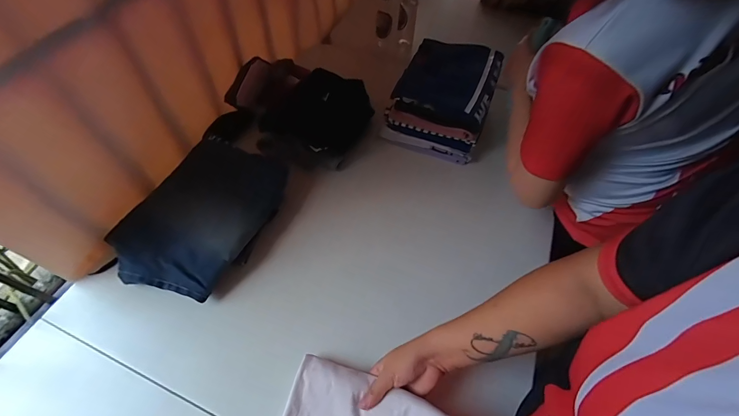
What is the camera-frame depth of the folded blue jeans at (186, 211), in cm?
60.7
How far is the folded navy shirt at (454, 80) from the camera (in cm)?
73.1
